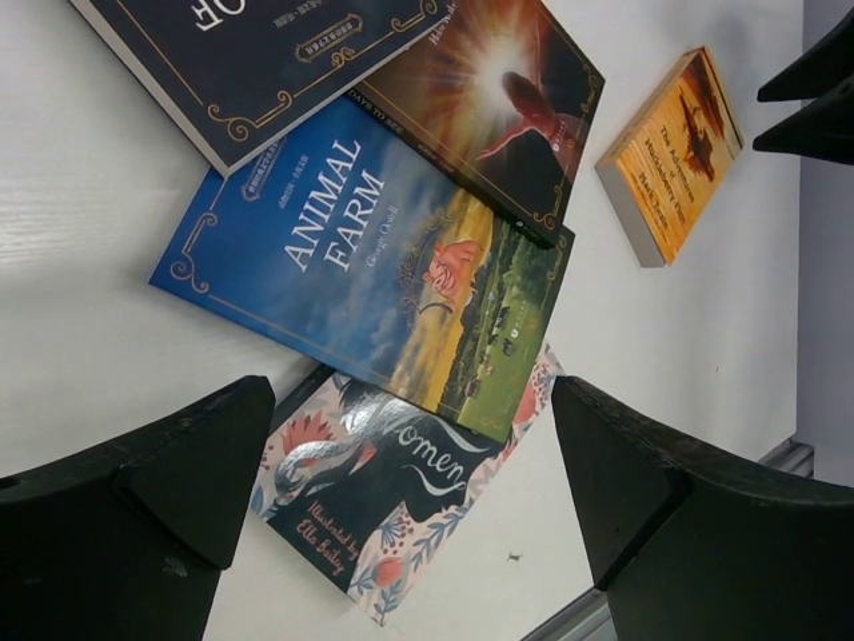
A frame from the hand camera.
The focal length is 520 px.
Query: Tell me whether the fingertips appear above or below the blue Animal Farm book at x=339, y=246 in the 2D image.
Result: below
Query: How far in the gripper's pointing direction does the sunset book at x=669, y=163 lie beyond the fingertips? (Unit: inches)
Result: 11.6
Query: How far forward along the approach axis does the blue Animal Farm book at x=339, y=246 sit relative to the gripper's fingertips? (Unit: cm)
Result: 11.0
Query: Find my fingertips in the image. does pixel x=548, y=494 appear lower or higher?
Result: lower
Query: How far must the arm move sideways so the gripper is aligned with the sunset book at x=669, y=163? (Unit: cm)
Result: 20.5 to the right
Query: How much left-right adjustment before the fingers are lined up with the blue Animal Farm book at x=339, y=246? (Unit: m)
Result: 0.038 to the left
